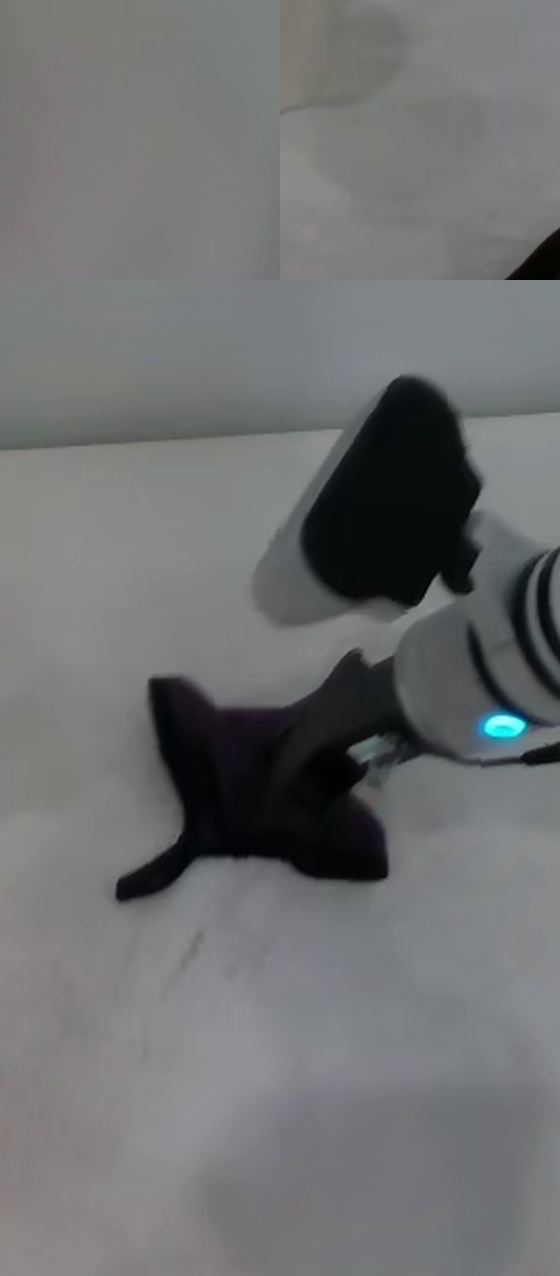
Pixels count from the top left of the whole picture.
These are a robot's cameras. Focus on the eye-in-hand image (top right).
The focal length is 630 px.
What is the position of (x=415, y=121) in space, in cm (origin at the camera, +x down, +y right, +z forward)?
(-0.8, -0.2, 27.1)

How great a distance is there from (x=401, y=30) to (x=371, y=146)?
0.219ft

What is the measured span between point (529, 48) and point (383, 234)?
116 mm

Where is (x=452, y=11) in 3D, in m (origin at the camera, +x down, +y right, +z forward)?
(-0.063, 0.016, 0.308)

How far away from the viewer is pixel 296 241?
0.240 meters

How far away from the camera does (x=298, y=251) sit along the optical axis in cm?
23.7

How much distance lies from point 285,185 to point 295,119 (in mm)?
32

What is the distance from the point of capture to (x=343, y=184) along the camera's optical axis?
254 mm

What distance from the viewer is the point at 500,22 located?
1.002 ft

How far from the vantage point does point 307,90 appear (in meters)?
0.268

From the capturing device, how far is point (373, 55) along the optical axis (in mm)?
290

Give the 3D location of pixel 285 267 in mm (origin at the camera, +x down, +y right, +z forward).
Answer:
(47, -50, 234)

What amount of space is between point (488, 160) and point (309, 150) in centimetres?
7.4

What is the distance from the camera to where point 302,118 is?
0.271m

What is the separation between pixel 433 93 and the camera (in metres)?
0.280

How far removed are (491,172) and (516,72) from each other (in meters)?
0.055

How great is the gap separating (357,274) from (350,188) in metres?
0.036

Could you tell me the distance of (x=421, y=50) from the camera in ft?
0.963
